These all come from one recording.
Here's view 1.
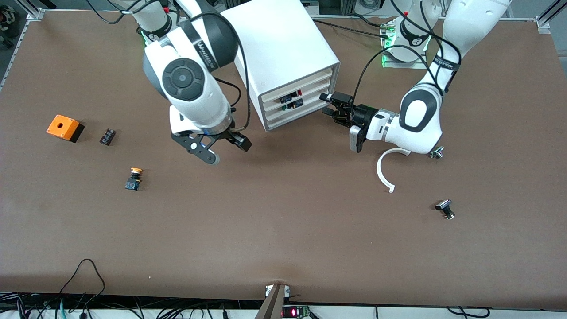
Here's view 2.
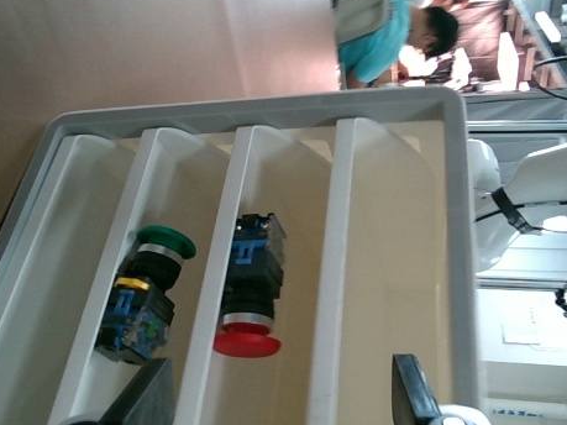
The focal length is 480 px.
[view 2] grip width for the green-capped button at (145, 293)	3.7 cm.
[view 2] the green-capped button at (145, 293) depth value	27.0 cm.
